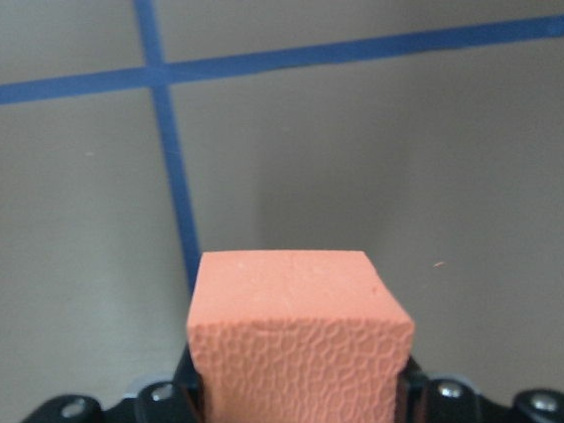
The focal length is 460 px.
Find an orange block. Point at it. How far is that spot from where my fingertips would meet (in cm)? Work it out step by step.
Where the fingertips would meet: at (291, 349), depth ≈ 15.9 cm
Orange block: at (300, 335), depth ≈ 12.2 cm
Ahead = object depth - fingertip depth = 12.2 - 15.9 = -3.7 cm
Right of the fingertips ≈ 0.0 cm
Down from the fingertips ≈ -1.3 cm
Straight-line distance = √(ahead² + right² + down²) = √((-3.7)² + 0.0² + (-1.3)²) = 3.9 cm
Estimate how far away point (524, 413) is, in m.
0.102
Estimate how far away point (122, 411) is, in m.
0.105
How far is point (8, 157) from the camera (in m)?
0.248
